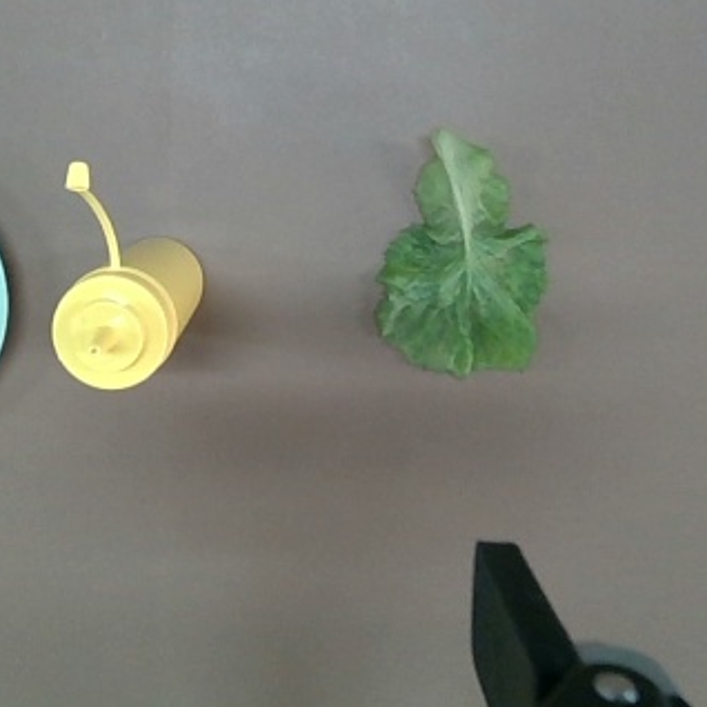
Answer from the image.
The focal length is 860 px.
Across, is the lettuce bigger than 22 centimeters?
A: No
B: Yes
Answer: A
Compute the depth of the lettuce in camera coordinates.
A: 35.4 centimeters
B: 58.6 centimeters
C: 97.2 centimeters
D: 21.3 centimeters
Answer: B
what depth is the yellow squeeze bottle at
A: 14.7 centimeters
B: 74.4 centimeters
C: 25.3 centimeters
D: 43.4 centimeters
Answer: D
